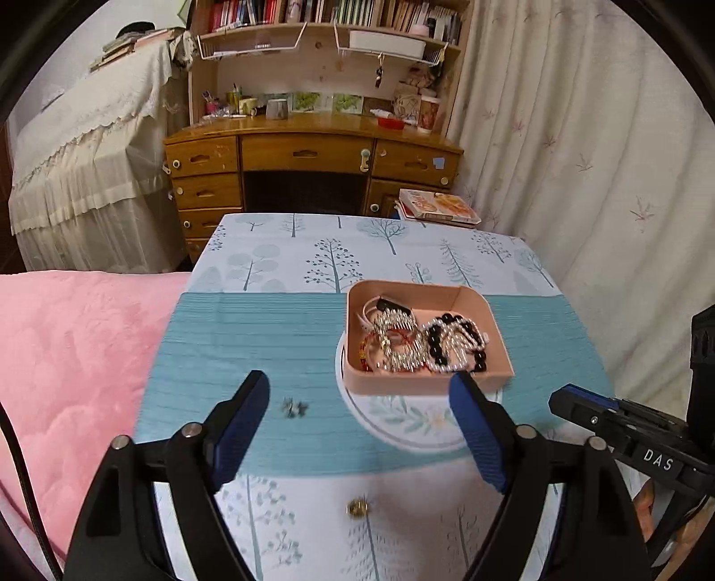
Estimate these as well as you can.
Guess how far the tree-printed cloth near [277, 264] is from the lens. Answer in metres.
The tree-printed cloth near [277, 264] sits about 0.395 metres away.
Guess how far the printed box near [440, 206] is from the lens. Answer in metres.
The printed box near [440, 206] sits about 0.830 metres away.
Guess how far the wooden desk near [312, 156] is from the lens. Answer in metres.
The wooden desk near [312, 156] sits about 0.893 metres away.
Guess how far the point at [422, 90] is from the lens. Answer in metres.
The point at [422, 90] sits about 1.020 metres away.
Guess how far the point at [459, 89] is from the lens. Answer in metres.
The point at [459, 89] sits about 0.843 metres away.
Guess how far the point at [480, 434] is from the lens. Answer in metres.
The point at [480, 434] sits about 0.080 metres away.
